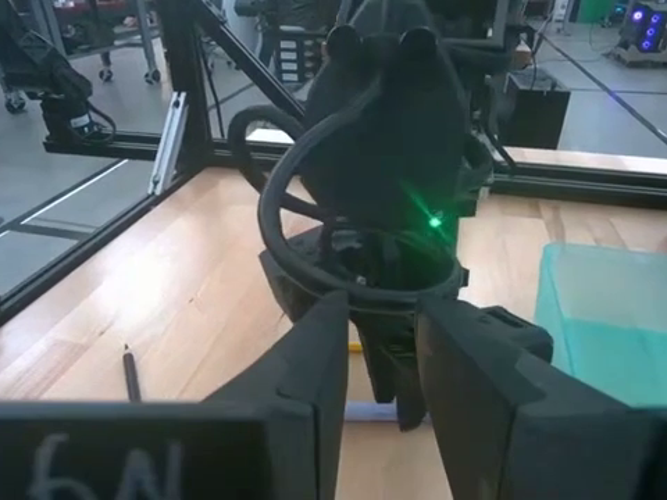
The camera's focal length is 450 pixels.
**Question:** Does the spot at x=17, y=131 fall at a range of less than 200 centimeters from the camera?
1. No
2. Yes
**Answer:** 1

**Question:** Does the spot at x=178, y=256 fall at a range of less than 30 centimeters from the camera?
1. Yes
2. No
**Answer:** 2

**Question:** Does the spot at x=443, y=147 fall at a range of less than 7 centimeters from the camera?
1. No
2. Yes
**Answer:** 1

